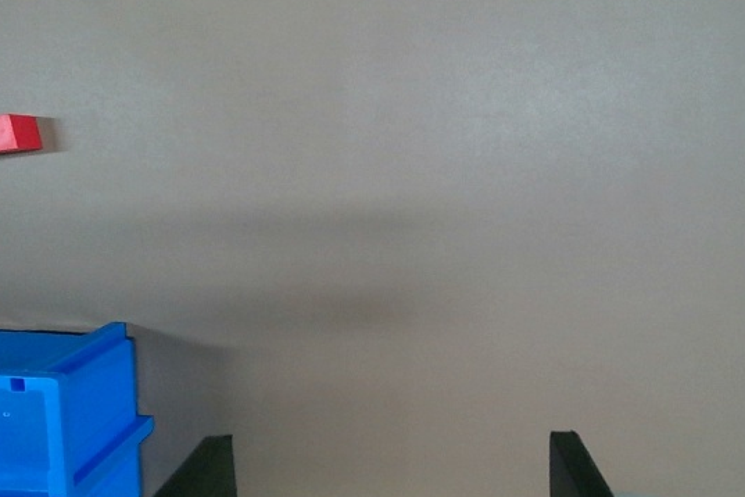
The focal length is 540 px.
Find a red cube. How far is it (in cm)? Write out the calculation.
Location: (6, 133)
Endpoints: (11, 114), (11, 152)
Size in the image = 152 - 114 = 38 px
Physical size ≈ 3.8 cm
Distance = focal length · physical size / size in the image = 540 · 3.8 / 38 = 54.0 cm
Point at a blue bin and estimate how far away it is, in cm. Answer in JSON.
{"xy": [61, 426], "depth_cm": 48.3}
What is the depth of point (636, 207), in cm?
56.4
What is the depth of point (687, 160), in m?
0.552
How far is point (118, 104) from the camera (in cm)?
56.9
